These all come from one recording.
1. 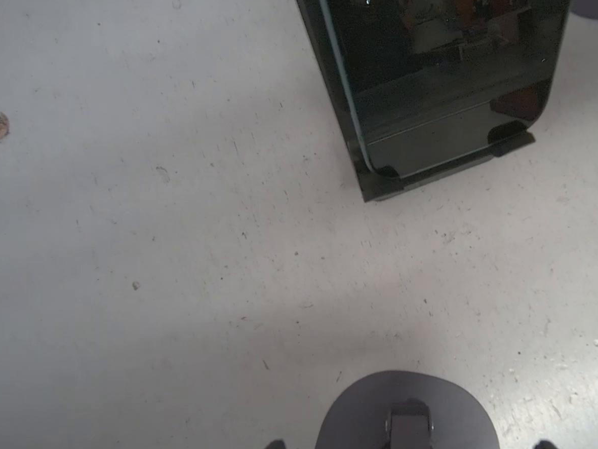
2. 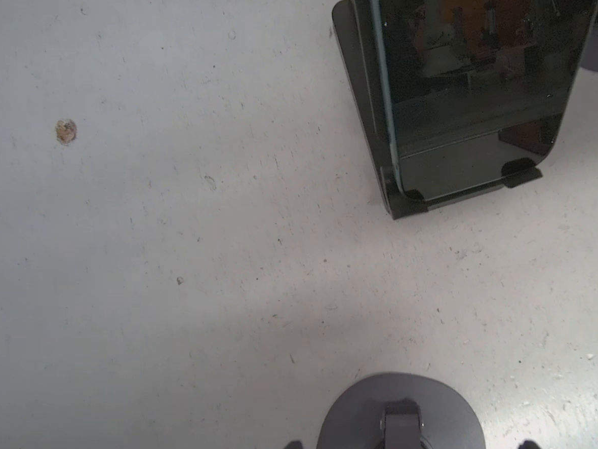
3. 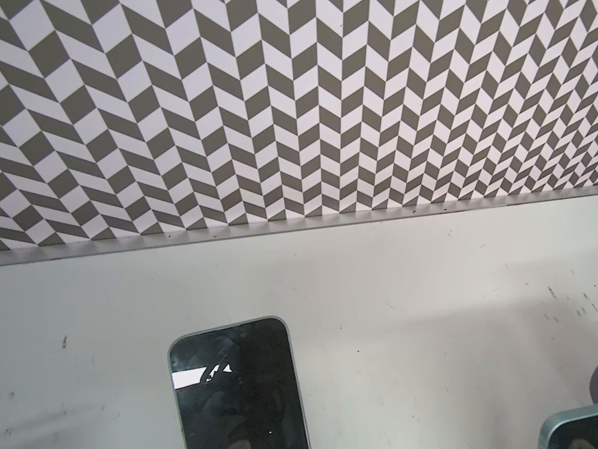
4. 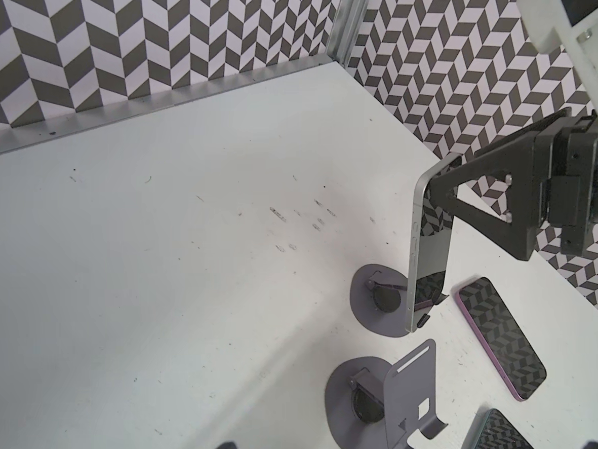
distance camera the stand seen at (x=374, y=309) 35.6 cm
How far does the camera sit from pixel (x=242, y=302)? 33.0 cm
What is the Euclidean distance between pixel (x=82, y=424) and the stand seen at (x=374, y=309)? 24.0 cm
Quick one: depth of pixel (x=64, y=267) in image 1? 19.1 cm
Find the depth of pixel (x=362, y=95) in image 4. 59.6 cm
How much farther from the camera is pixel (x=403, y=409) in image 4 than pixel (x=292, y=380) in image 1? 7.9 cm
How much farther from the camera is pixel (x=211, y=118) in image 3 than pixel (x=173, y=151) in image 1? 22.4 cm
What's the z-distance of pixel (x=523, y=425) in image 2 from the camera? 13.6 cm
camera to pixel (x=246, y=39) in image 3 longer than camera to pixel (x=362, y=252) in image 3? no
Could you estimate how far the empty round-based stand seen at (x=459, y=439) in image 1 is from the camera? 12.9 cm
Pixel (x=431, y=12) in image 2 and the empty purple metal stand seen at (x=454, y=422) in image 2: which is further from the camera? the empty purple metal stand seen at (x=454, y=422) in image 2
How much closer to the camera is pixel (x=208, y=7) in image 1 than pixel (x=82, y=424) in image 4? 6.1 cm
